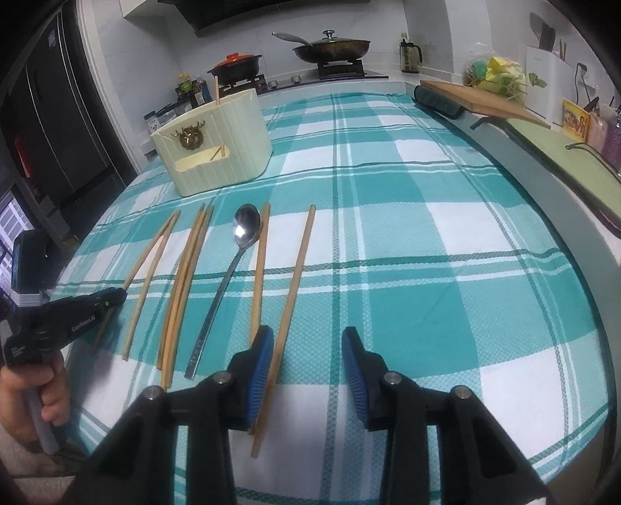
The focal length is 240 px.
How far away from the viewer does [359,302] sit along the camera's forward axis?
0.553ft

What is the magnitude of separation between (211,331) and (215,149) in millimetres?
245

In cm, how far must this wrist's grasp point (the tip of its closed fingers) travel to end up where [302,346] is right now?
3.0

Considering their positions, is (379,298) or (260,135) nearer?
(379,298)

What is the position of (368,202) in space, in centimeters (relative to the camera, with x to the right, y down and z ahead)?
(6.6, -6.9, 23.8)

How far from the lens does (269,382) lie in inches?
5.58

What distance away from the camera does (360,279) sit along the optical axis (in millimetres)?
180

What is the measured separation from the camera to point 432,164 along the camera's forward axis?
27.1 cm

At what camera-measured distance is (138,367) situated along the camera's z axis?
0.161 metres

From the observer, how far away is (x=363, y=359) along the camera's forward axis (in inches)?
3.63

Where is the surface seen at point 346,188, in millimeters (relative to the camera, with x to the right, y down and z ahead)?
(46, -92, 263)

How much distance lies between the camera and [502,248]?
16.5 cm

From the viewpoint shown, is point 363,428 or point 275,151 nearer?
point 363,428

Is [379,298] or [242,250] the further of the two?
[242,250]

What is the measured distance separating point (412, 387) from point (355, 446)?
0.068 metres

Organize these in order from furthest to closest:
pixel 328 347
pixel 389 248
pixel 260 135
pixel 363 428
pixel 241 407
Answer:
pixel 260 135
pixel 389 248
pixel 328 347
pixel 363 428
pixel 241 407

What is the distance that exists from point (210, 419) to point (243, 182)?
331mm

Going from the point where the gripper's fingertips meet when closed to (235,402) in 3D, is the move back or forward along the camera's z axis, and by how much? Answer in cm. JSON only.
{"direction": "back", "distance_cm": 6.5}

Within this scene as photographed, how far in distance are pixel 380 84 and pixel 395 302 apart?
0.727 meters

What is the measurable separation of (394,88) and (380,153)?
491mm

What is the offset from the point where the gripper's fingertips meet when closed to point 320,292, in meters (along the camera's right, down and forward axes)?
(0.009, -0.019, 0.052)

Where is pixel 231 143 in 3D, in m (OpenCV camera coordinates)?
(-0.100, -0.167, 0.278)

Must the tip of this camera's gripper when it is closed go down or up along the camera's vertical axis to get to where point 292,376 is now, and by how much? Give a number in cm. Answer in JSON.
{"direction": "down", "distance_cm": 3.3}

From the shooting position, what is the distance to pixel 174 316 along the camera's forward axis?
187 millimetres

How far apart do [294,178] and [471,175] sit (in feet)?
0.801

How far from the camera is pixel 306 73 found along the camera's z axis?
927mm

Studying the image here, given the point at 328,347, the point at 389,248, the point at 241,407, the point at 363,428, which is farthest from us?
the point at 389,248
